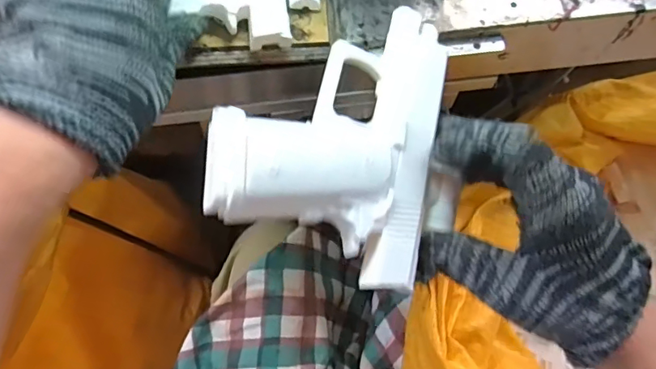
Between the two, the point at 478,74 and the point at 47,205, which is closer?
the point at 47,205

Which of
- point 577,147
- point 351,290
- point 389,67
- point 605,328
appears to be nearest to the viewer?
point 605,328

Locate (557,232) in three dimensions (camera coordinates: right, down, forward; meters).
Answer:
(0.099, 0.020, 0.216)

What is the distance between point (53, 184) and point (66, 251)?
515 millimetres

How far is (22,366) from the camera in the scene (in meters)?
0.633

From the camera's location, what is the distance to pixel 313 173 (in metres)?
0.215

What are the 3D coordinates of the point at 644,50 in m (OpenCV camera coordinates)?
(0.246, -0.104, 0.378)

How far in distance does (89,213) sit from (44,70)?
0.522 meters

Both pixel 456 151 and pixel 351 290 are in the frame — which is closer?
pixel 456 151

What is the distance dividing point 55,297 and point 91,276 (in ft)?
0.397

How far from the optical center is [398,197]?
236 mm

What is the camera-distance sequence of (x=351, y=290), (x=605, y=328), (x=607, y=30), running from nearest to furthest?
(x=605, y=328) → (x=607, y=30) → (x=351, y=290)

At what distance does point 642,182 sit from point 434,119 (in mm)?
452

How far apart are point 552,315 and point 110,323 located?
0.712 metres

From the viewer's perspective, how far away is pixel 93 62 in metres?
0.234

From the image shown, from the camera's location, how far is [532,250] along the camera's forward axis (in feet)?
0.749

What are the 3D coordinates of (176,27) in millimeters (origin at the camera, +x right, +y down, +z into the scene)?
(-84, -88, 279)

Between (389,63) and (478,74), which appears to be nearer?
(389,63)

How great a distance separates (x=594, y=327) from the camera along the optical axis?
0.732 ft

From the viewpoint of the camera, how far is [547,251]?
0.223 metres

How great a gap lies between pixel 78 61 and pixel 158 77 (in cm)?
3.9

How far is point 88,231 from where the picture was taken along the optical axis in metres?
0.713

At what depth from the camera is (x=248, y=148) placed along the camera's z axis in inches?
7.95
